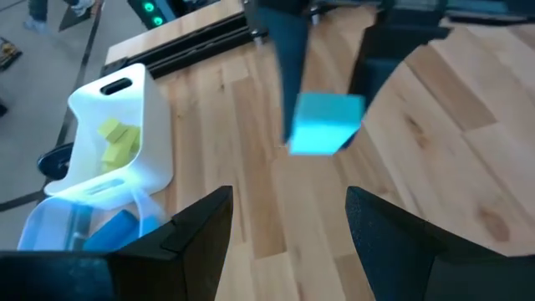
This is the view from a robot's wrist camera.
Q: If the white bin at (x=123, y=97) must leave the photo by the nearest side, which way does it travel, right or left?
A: left
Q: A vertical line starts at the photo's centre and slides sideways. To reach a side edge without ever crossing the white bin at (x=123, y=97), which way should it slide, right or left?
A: right
